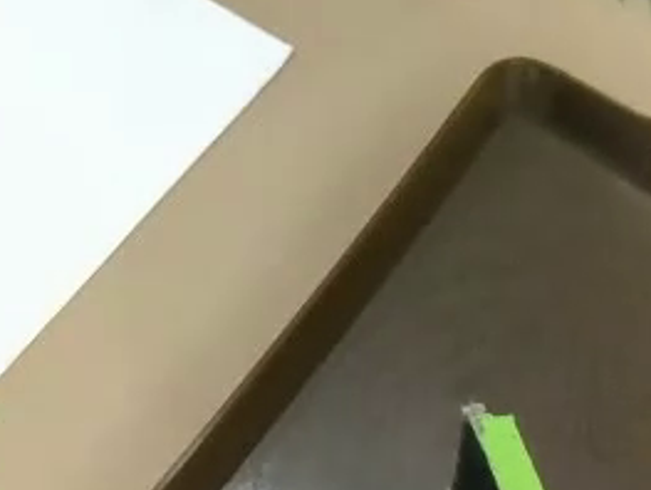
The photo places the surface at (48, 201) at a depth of 47.5 cm.
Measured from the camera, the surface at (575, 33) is 49.7 cm away.
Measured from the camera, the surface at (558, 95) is 45.7 cm away.
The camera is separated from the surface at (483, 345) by 42.8 cm.
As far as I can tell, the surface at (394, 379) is 42.4 cm from the camera.
